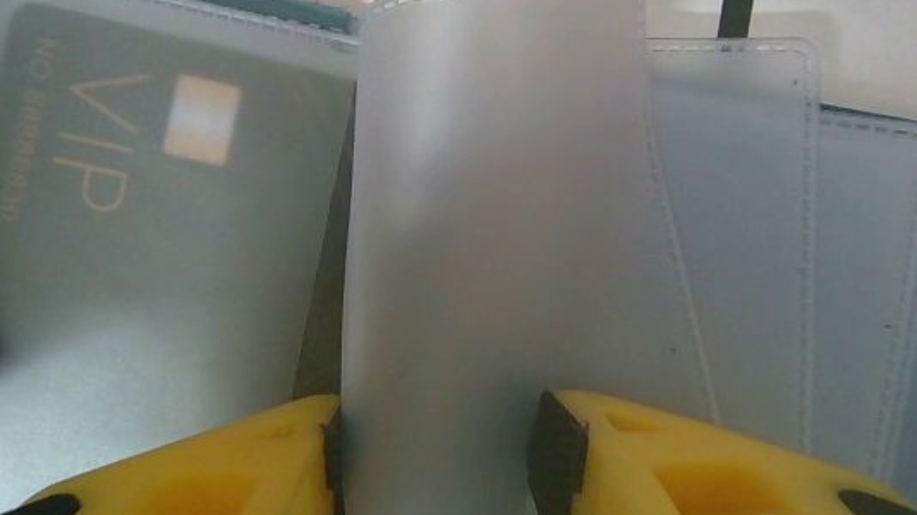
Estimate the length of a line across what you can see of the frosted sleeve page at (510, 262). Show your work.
Actual span ≈ 4.1 cm
Edge pixels: (348, 267), (680, 257)
Span in pixels = √((680 - 348)² + (267 - 257)²) = 332 px
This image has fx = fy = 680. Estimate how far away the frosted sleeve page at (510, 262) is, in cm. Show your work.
Distance from the camera = focal length × actual span / span in pixels = 680 × 4.1 / 332 = 8.4 cm
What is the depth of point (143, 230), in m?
0.094
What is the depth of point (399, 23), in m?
0.094
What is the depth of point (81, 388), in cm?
9.6
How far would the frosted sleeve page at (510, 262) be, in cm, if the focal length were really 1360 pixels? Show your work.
Distance from the camera = focal length × actual span / span in pixels = 1360 × 4.1 / 332 = 16.8 cm
